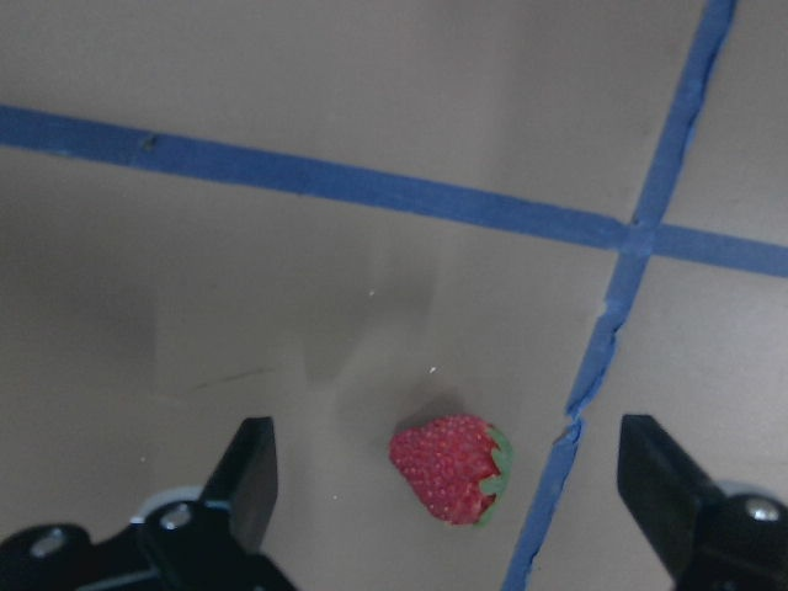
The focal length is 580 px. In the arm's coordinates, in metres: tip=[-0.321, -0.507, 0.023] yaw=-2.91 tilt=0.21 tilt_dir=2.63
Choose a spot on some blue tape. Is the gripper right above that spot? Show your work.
Blue tape: pixel (31, 129)
Where the gripper would land: (430, 394)
Offset right in the picture ≈ -0.098 m
Offset up in the picture ≈ 0.083 m
Picture right, in the arm's axes = (cos(yaw), sin(yaw)) = (cos(-2.91), sin(-2.91)) = (-0.973, -0.230)
Picture up, in the arm's axes = (-sin(yaw), cos(yaw)) = (0.230, -0.973)
Move = offset right × picture right + offset up × picture up = -0.098 × (-0.973, -0.230) + 0.083 × (0.230, -0.973) = (0.114, -0.058) m
New position = tip + move = (-0.321, -0.507) + (0.114, -0.058) = (-0.207, -0.565) m
Length of the move = √(0.114² + (-0.058)²) = 0.128 m
Lined up (within 0.02 m)? 0.128 ≥ 0.02, so no
